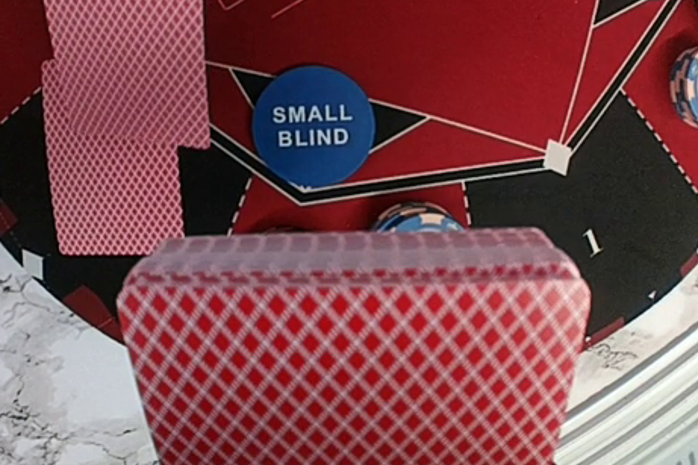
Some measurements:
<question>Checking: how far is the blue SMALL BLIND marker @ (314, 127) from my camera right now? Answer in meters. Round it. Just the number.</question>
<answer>0.20</answer>
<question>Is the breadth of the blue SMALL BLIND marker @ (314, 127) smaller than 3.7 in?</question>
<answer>yes</answer>
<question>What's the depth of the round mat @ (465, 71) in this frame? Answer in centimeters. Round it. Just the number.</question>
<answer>20</answer>
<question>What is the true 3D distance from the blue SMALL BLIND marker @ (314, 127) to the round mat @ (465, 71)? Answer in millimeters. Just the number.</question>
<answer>66</answer>
